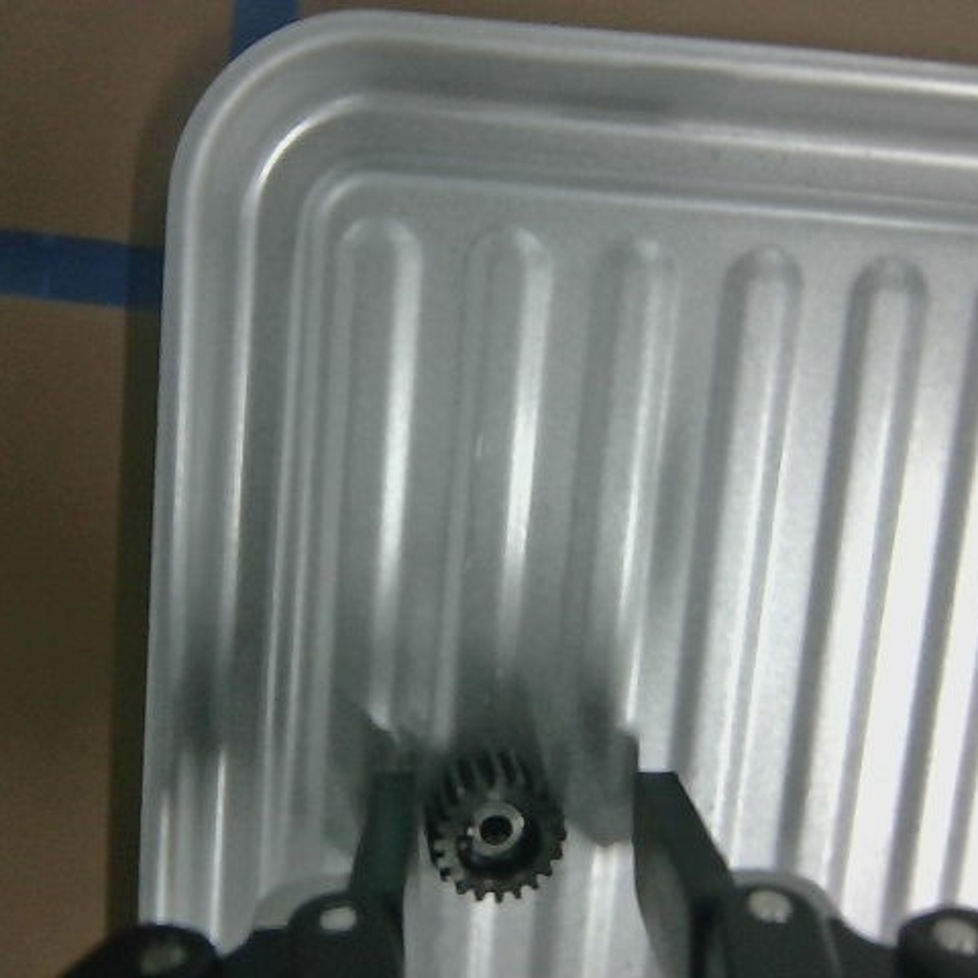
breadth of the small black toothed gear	21mm
